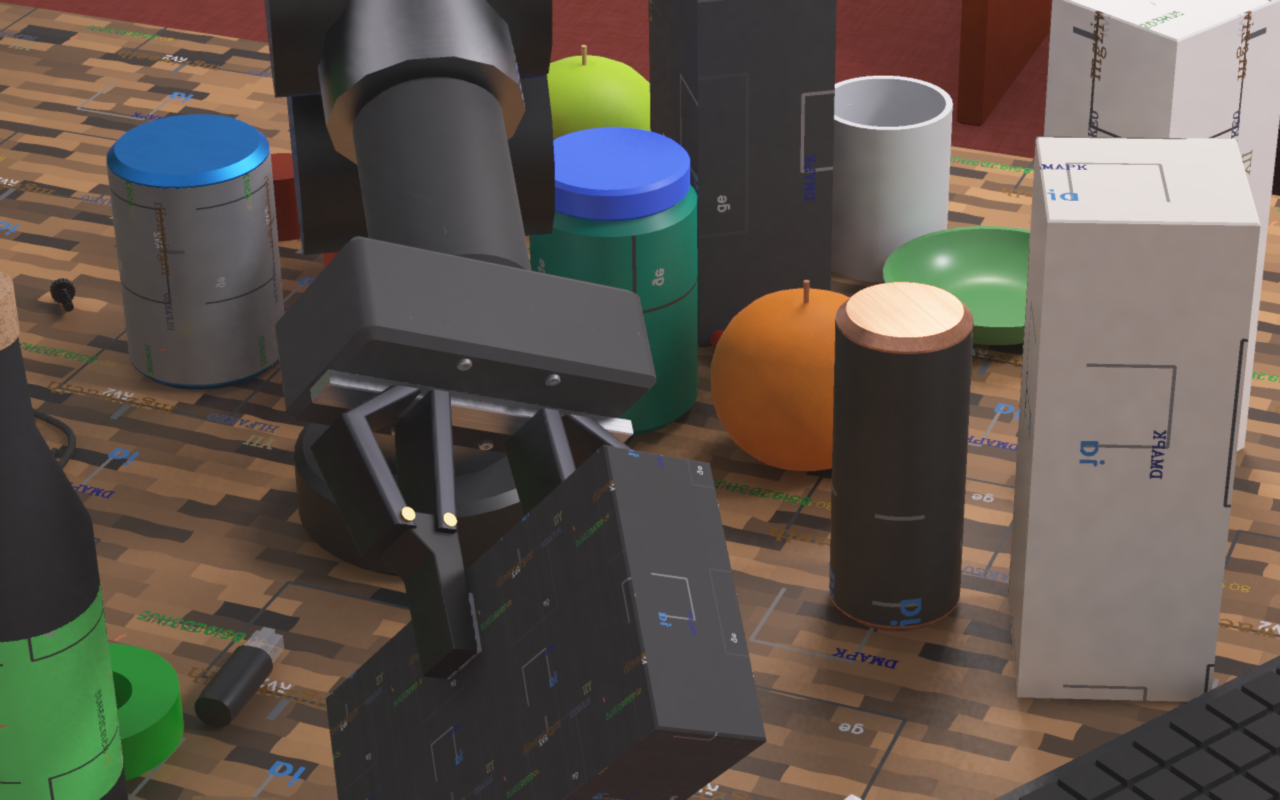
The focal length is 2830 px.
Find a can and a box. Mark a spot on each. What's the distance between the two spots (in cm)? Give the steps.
Can: at (197, 249), depth ~ 127.2 cm
Box: at (572, 657), depth ~ 83.0 cm
Offset in the image plane ~ 23.0 cm
Depth offset = 127.2 - 83.0 = 44.2 cm
Straight-line distance = sqrt(offset in the image plane**2 + depth offset**2) = sqrt(23.0**2 + 44.2**2) = 49.8 cm
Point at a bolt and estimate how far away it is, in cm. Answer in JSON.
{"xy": [63, 293], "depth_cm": 138.1}
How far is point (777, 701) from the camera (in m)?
1.093
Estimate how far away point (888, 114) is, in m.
1.419
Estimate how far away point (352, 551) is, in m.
1.171
